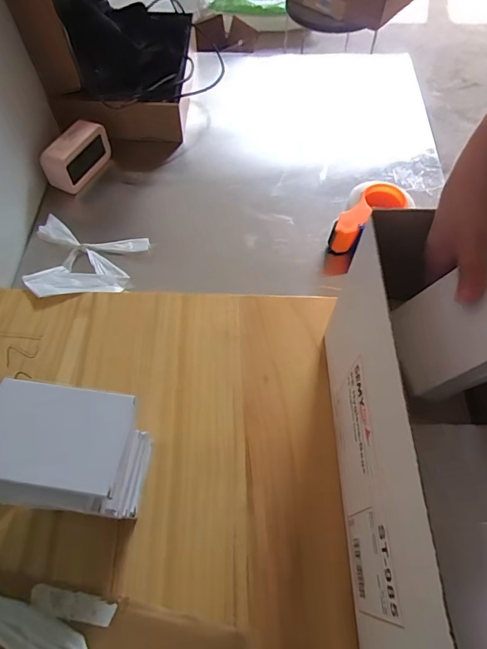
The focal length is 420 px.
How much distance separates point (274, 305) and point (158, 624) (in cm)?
41.4

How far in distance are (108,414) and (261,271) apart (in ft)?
1.46

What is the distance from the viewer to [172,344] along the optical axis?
592 mm

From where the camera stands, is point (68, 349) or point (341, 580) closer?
point (341, 580)

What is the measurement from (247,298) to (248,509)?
0.955 feet

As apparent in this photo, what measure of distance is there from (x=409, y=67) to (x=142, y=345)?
3.544ft

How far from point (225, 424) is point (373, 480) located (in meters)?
0.22

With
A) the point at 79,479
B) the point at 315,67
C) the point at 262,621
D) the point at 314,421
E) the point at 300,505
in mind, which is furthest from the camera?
the point at 315,67

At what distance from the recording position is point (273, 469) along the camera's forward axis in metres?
0.53

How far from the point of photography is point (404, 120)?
112.3 centimetres

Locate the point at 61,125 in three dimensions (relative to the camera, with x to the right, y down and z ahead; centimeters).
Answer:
(-35.8, -39.2, 82.2)

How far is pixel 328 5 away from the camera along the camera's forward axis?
1.28 m

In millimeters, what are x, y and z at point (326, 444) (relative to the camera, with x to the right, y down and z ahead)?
(108, 157, 545)

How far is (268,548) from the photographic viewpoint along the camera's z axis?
48.1 centimetres

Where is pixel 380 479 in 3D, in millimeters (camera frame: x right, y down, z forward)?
(121, 138, 371)

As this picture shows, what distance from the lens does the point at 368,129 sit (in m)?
1.10

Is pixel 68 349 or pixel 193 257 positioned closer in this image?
pixel 68 349

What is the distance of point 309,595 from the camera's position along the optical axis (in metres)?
0.46

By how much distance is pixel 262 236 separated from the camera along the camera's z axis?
2.561 feet

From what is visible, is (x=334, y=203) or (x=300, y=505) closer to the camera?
(x=300, y=505)

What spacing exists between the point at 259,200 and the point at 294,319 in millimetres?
315

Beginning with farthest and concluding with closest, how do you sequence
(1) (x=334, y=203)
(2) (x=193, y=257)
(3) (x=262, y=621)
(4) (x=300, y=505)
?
(1) (x=334, y=203) → (2) (x=193, y=257) → (4) (x=300, y=505) → (3) (x=262, y=621)

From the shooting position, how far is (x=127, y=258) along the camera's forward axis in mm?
741
